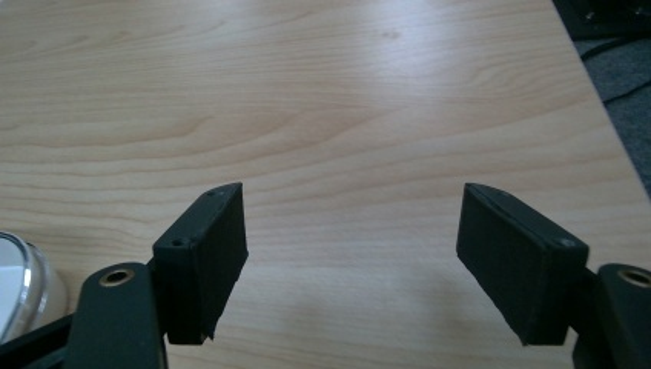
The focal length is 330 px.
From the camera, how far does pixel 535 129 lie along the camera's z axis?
0.151 meters

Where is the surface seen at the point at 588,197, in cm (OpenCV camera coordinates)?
(10.4, 0.5, 13.1)

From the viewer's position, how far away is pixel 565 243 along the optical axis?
0.212 ft

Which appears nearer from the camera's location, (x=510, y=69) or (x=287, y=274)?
(x=287, y=274)

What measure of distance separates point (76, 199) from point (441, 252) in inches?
7.21

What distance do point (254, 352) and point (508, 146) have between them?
13.7 cm

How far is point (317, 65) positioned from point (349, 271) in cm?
12.7

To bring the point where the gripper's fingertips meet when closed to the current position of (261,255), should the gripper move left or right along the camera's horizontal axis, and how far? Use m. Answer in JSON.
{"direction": "left", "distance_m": 0.035}

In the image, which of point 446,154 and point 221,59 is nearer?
point 446,154

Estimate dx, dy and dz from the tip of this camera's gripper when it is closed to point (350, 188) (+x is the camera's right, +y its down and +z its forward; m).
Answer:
(0.003, -0.005, 0.039)

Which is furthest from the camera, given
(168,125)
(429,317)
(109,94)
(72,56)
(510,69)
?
(72,56)

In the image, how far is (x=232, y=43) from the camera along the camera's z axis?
0.227 m

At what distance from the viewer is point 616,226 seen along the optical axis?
0.123 m

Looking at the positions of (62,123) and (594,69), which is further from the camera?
(594,69)

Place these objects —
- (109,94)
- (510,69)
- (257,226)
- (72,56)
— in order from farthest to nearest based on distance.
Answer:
(72,56)
(109,94)
(510,69)
(257,226)

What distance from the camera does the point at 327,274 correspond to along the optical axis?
0.132 meters

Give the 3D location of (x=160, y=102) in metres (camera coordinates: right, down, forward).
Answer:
(-0.102, -0.051, 0.206)

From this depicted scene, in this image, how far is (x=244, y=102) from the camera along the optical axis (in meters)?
0.194

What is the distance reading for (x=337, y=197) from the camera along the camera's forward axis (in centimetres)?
15.0

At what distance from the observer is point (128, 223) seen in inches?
6.31

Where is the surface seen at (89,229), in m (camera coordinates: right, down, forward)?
(-0.115, 0.022, 0.162)

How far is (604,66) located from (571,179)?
130.8cm

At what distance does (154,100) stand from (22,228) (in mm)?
97

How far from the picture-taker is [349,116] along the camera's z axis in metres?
0.175

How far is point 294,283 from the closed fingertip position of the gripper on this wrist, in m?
0.043

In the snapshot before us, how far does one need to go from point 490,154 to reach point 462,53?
0.071m

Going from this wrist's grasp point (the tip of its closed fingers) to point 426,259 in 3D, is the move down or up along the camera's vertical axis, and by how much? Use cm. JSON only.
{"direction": "down", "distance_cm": 2.2}
